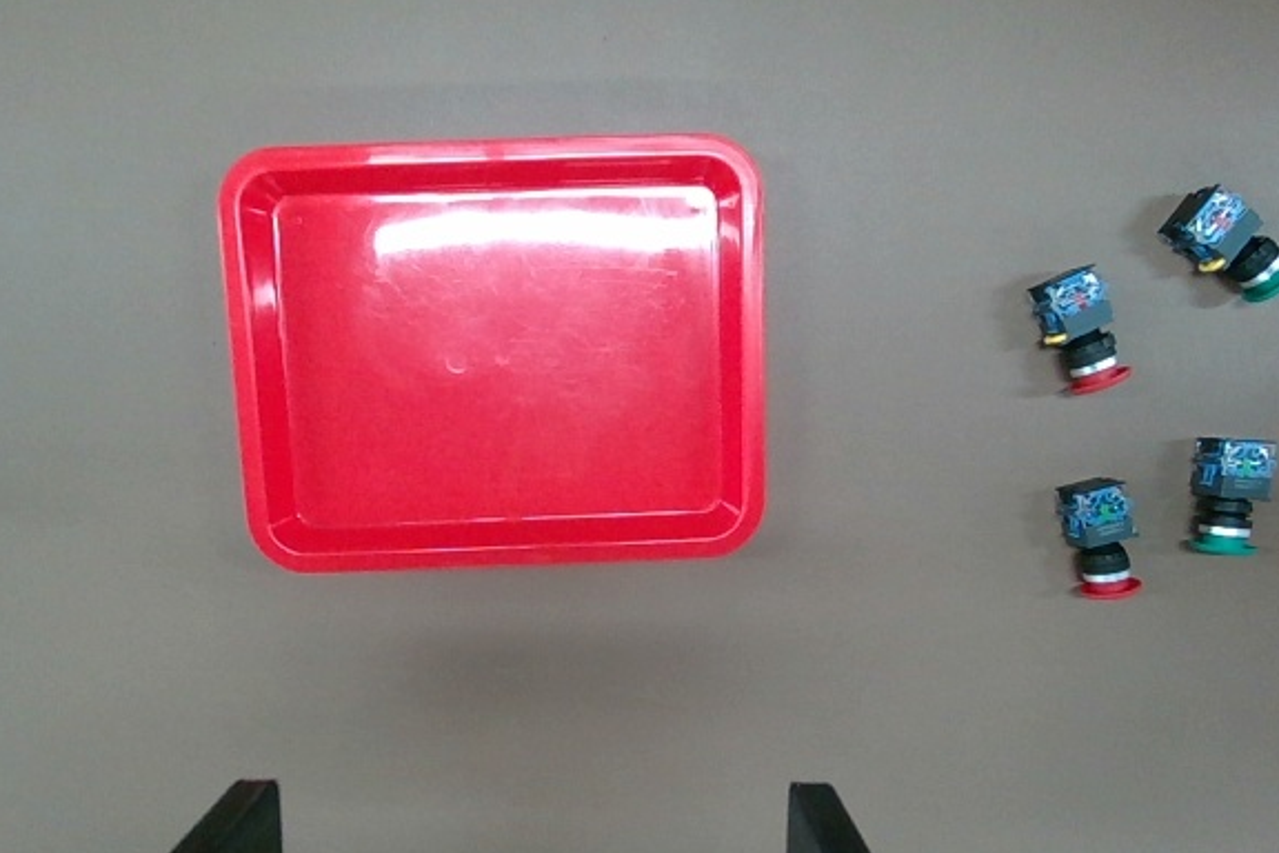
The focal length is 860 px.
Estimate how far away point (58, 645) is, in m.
0.58
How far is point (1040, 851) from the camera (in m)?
0.63
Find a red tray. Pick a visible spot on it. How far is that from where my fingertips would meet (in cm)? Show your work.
Where the fingertips would meet: at (536, 801), depth ≈ 16.4 cm
Red tray: at (498, 338), depth ≈ 55.9 cm
Ahead = object depth - fingertip depth = 55.9 - 16.4 = 39.5 cm
Right of the fingertips ≈ -5.0 cm
Down from the fingertips ≈ -15.1 cm
Straight-line distance = √(ahead² + right² + down²) = √(39.5² + (-5.0)² + (-15.1)²) = 42.6 cm
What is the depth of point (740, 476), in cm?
55.5
